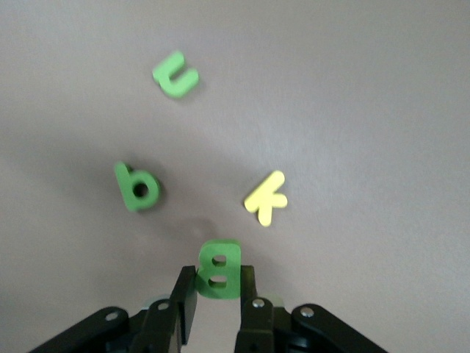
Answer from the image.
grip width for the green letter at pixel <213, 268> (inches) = 0.9
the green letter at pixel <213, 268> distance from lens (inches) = 6.1
